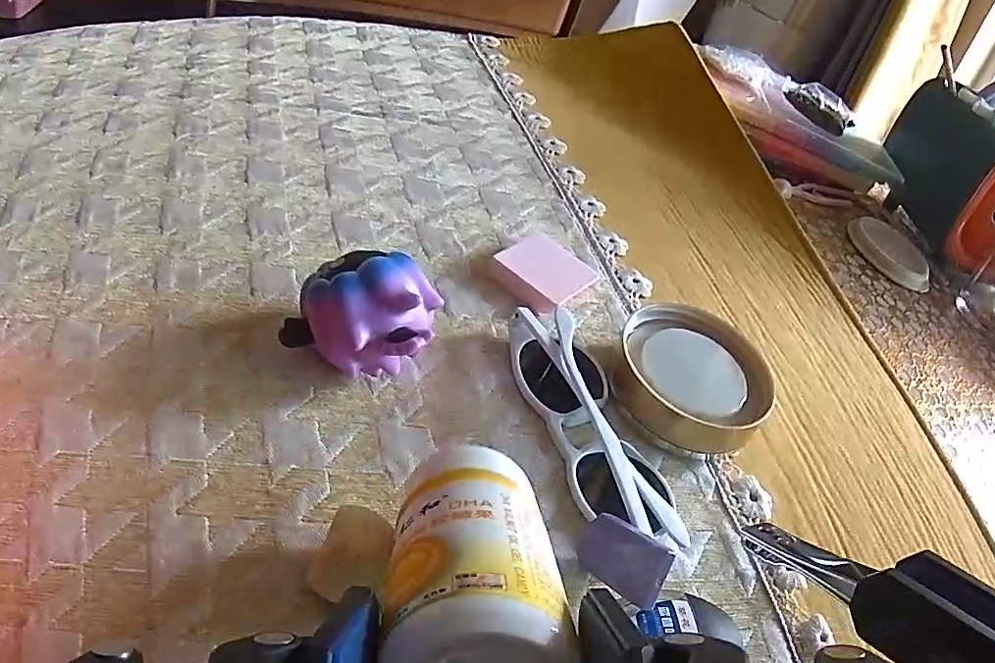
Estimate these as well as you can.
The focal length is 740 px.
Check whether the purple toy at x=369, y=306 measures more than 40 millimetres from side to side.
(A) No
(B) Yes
B
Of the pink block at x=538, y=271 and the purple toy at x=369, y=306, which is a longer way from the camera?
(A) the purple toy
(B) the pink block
B
